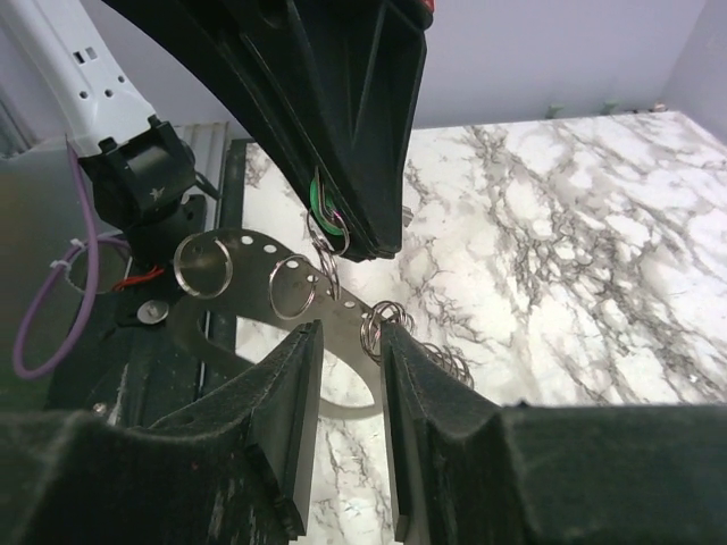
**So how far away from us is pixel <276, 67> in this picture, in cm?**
Looks like 12.4 cm.

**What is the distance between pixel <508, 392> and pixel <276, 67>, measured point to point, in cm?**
Roughly 33.4 cm in a straight line.

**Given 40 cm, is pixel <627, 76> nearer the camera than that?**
no

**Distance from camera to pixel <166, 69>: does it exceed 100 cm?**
no

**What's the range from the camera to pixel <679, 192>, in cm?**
I'd estimate 57.5 cm.

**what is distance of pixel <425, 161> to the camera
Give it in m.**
I'd estimate 0.624 m.

